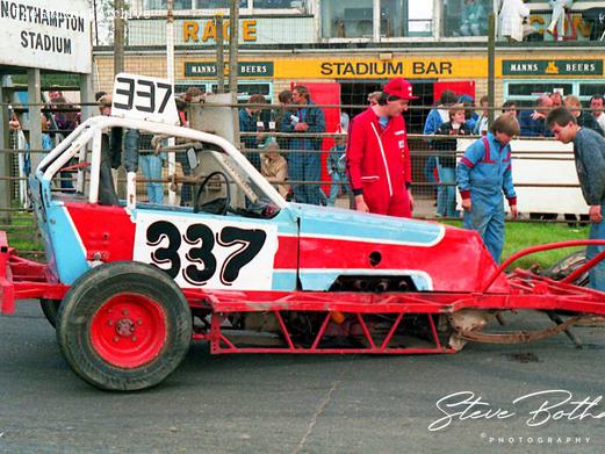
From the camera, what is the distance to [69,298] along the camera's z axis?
6126 millimetres

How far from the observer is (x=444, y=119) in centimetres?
1317

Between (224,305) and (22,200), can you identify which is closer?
(224,305)

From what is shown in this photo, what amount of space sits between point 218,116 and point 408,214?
301 centimetres

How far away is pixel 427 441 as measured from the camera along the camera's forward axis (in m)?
5.42

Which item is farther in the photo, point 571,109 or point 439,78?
point 439,78

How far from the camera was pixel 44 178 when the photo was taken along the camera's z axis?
6675 millimetres

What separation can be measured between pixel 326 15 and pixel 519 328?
43.9 ft

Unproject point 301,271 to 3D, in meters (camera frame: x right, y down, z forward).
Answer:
(-0.01, 0.29, 6.80)

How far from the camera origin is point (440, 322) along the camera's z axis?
7.20 m

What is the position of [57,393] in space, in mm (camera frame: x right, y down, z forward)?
(-1506, 1021, 6313)

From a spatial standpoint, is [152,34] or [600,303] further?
[152,34]

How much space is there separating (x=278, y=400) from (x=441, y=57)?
13.6 m

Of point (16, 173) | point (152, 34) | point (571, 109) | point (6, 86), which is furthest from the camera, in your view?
point (152, 34)

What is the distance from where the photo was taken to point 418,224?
7.04m

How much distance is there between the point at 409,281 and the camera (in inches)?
277

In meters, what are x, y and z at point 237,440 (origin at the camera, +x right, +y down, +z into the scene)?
(-0.34, 1.12, 5.40)

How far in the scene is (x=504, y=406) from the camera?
606cm

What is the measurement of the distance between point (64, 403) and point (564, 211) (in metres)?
9.07

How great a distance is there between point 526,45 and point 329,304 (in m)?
13.2

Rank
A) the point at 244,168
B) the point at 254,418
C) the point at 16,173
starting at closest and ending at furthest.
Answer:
the point at 254,418 → the point at 244,168 → the point at 16,173

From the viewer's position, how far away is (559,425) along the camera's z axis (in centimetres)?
573

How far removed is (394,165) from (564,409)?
9.86ft
